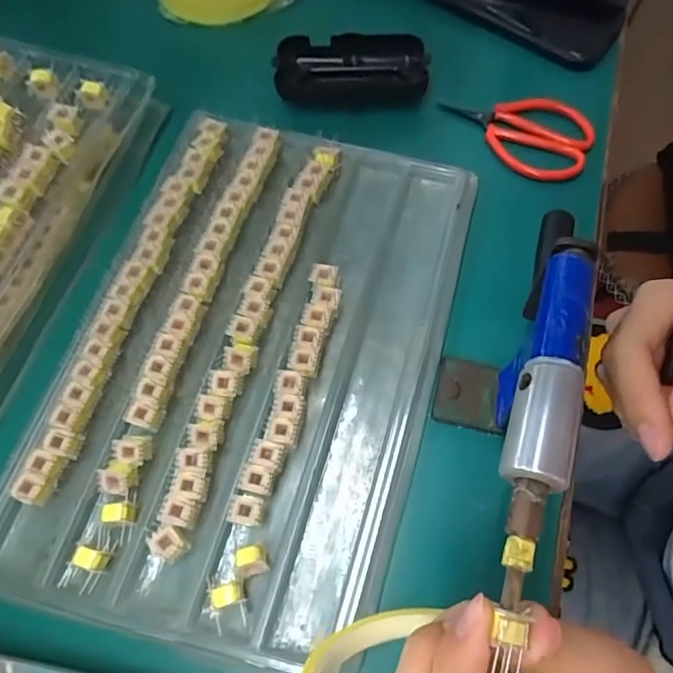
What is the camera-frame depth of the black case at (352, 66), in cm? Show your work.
Edges: (274, 70), (428, 70)
Physical span across the line of sight ≈ 11.4 cm
Span in pixels = 428 - 274 = 154 px
Focal length ≈ 530 px
Depth = focal length * physical span / span in pixels = 530 * 11.4 / 154 = 39.2 cm
